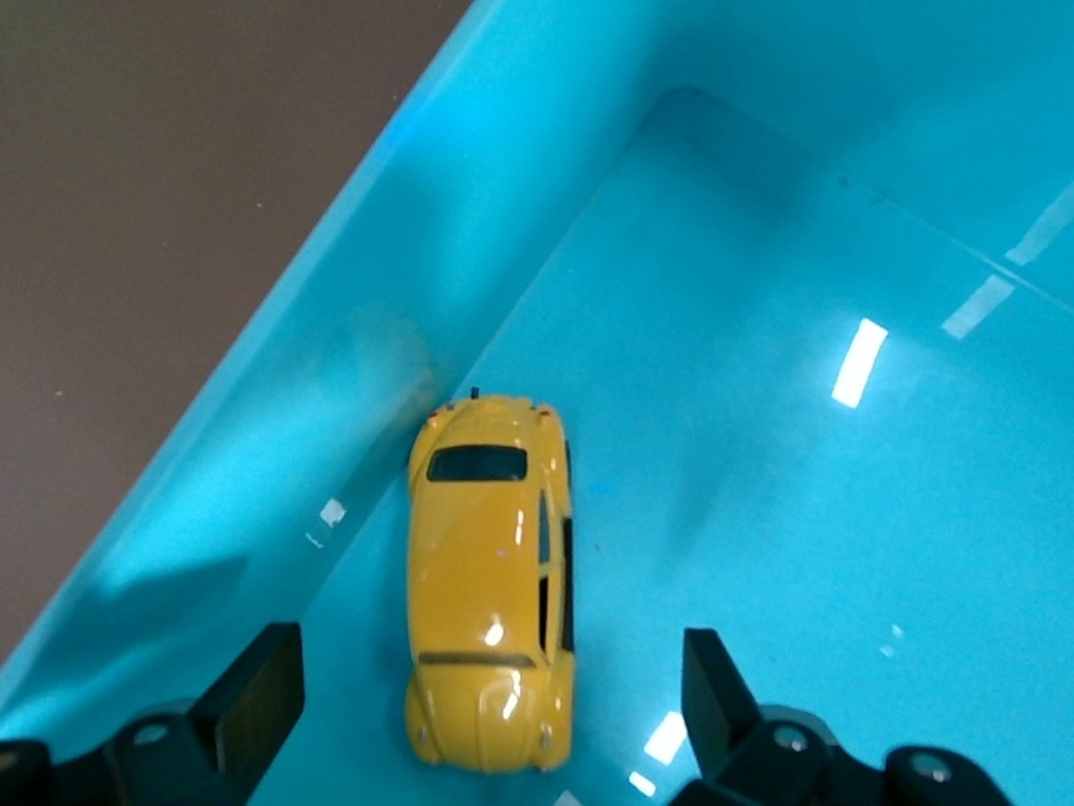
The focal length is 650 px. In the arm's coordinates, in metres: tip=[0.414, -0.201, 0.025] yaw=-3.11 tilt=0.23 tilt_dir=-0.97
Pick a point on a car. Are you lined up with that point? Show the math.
Car: pixel (490, 588)
Where the gripper would land: (498, 642)
Gap right in the image: about -0.002 m
Gap up in the image: about 0.013 m
Image right, in the arm's axes = (cos(yaw), sin(yaw)) = (cos(-3.11), sin(-3.11)) = (-1.000, -0.032)
Image up, in the arm's axes = (-sin(yaw), cos(yaw)) = (0.032, -1.000)
Move = gap right * image right + gap up * image up = -0.002 * (-1.000, -0.032) + 0.013 * (0.032, -1.000) = (0.002, -0.013) m
New position = tip + move = (0.414, -0.201) + (0.002, -0.013) = (0.416, -0.214) m
Length of the move = sqrt(0.002^2 + (-0.013)^2) = 0.013 m
Lined up (within 0.02 m)? 0.013 < 0.02, so yes
